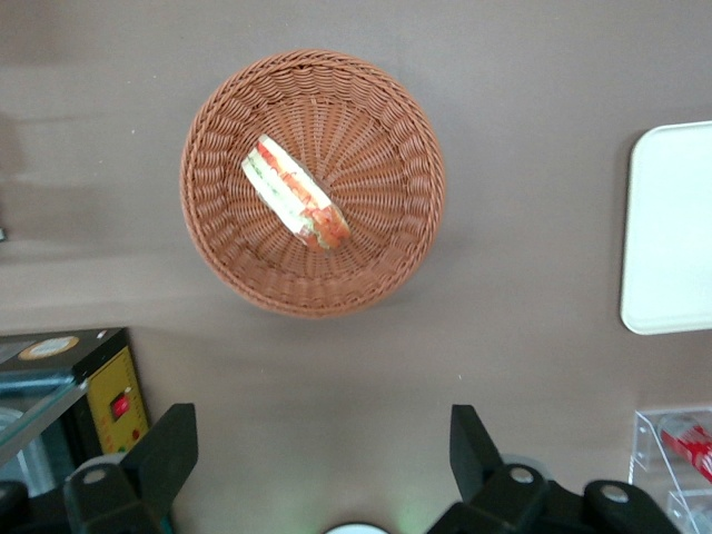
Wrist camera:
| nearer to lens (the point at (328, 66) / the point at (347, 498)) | The point at (328, 66) |
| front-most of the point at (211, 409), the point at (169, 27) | The point at (169, 27) |
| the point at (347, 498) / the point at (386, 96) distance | 573 mm |
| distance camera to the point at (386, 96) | 466 mm |
